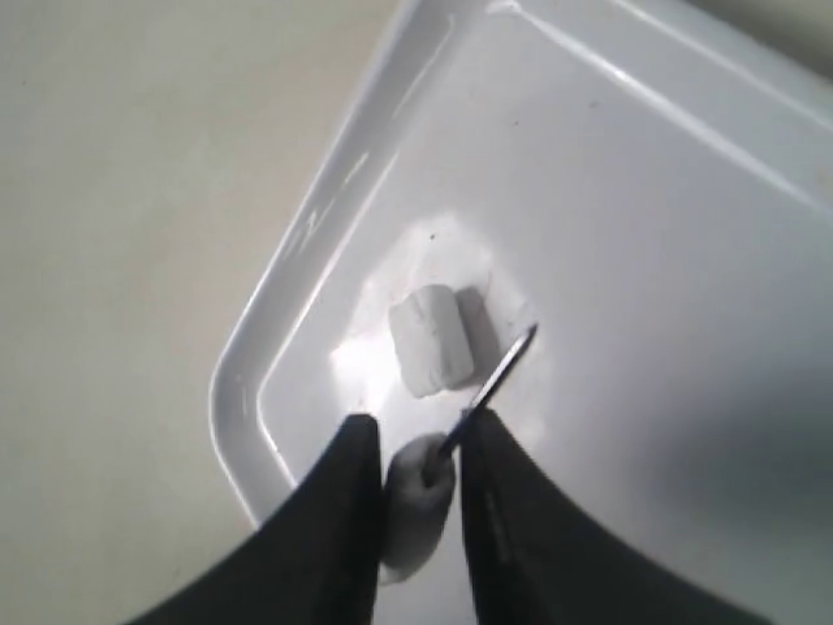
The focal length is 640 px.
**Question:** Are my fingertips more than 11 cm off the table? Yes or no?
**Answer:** no

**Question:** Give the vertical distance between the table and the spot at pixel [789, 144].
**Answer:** 0.0 cm

